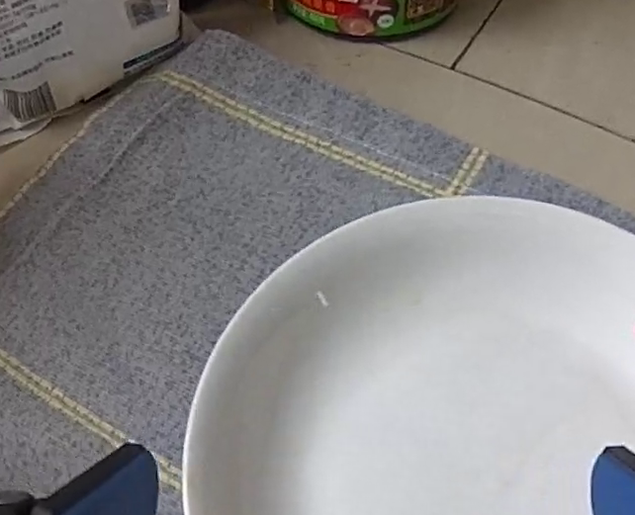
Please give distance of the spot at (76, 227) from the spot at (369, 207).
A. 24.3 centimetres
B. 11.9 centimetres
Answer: B.
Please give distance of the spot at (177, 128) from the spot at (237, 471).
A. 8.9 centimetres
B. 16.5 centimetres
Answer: B.
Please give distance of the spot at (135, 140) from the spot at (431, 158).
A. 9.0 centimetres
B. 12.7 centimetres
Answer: B.
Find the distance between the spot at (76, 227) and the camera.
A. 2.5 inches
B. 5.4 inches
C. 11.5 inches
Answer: C.
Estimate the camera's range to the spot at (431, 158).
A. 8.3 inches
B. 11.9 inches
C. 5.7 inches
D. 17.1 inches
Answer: B.
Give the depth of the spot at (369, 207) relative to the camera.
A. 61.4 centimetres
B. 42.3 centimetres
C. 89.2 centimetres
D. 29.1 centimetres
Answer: D.
